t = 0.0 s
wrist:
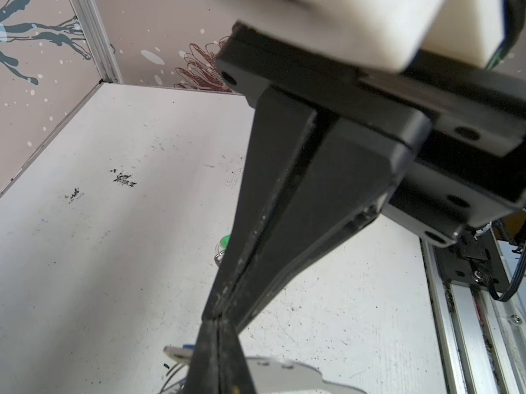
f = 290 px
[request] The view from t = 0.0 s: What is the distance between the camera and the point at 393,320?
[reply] Relative to the camera, the point at 393,320 sits at a depth of 40.2 cm.
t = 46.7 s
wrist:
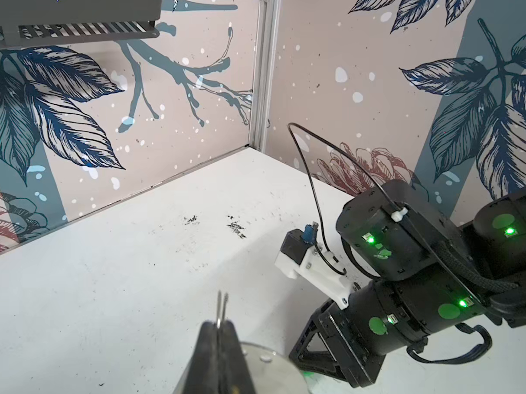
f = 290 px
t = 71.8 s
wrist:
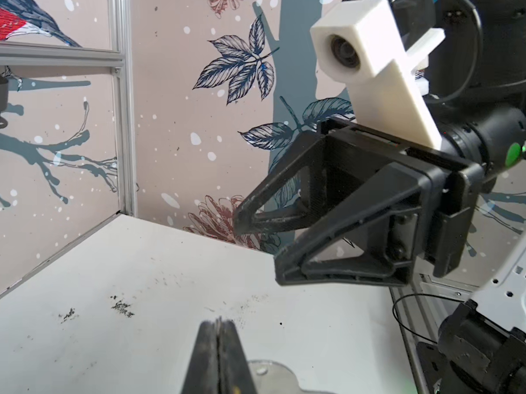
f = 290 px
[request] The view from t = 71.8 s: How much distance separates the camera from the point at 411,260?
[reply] The distance between the lens and the point at 411,260 is 17.5 cm.
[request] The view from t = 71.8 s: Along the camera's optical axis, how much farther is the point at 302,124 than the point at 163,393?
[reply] From the camera, the point at 302,124 is more distant than the point at 163,393 by 25.8 cm.
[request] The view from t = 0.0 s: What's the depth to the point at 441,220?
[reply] The distance between the lens and the point at 441,220 is 12.1 cm.
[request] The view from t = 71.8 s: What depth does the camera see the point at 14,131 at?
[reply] Seen from the camera, the point at 14,131 lies at a depth of 49.3 cm.
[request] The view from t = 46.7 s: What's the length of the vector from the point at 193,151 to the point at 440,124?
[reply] Measured in 3D, the distance from the point at 193,151 to the point at 440,124 is 53.9 cm.
